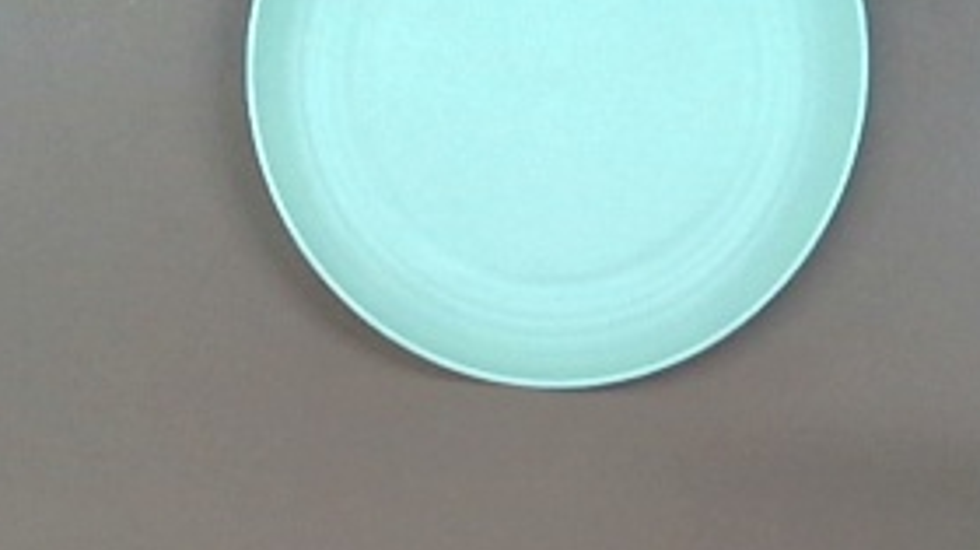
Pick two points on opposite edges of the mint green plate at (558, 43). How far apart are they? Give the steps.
Real span ≈ 22.5 cm
Opposite edges: (250, 64), (866, 64)
Span in the image = 866 − 250 = 616 px
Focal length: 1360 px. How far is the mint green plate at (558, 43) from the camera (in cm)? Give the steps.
Depth = focal length × real span ÷ span in the image = 1360 × 22.5 ÷ 616 = 49.7 cm
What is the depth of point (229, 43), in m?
0.51
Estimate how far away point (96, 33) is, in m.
0.51
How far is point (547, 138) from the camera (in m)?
0.51
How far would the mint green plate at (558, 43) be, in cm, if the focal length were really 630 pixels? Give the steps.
Depth = focal length × real span ÷ span in the image = 630 × 22.5 ÷ 616 = 23.0 cm
